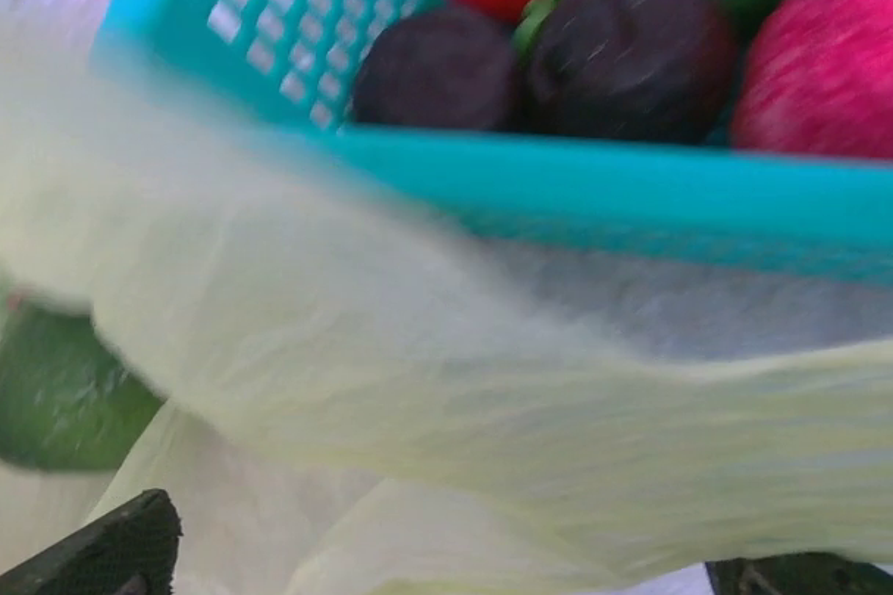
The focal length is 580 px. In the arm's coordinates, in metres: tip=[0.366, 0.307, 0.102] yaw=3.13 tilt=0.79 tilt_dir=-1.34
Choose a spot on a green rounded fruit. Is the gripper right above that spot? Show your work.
Green rounded fruit: at (56, 390)
Where the gripper would land: (510, 506)
Error right in the image ≈ -0.142 m
Error up in the image ≈ 0.037 m
Image right, in the arm's axes = (cos(yaw), sin(yaw)) = (cos(3.13), sin(3.13)) = (-1.000, 0.012)
Image up, in the arm's axes = (-sin(yaw), cos(yaw)) = (-0.012, -1.000)
Move = error right * image right + error up * image up = -0.142 * (-1.000, 0.012) + 0.037 * (-0.012, -1.000) = (0.142, -0.039) m
Target = tip + move = (0.366, 0.307) + (0.142, -0.039) = (0.508, 0.268) m
Distance to move = sqrt(0.142^2 + (-0.039)^2) = 0.147 m
Lined up (within 0.02 m)? 0.147 >= 0.02, so no
